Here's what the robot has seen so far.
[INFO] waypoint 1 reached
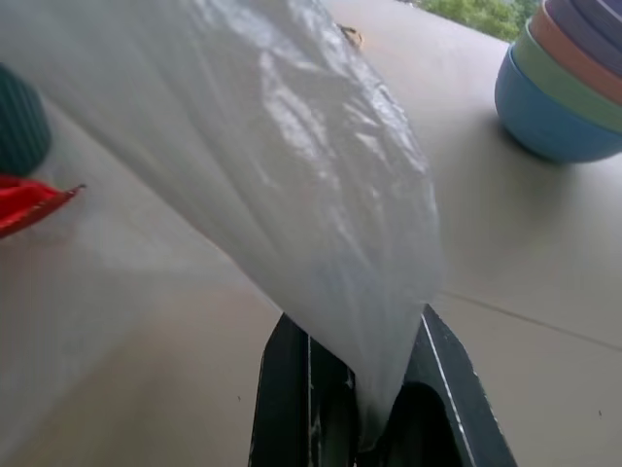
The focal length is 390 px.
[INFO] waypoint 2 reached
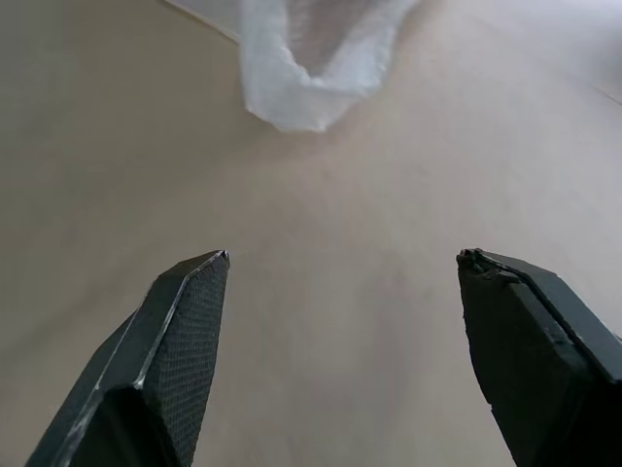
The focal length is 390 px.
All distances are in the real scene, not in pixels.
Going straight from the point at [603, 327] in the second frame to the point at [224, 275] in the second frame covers 0.078 m.
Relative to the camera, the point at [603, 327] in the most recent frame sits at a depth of 0.061 m.
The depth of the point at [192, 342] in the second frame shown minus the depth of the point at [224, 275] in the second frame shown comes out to -0.025 m.
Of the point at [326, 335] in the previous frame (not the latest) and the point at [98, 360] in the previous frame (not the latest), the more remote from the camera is the point at [98, 360] in the previous frame (not the latest).
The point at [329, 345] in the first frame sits 0.065 m from the camera.
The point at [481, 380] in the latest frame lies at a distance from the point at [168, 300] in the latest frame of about 0.069 m.
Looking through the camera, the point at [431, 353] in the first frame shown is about 0.063 m away.
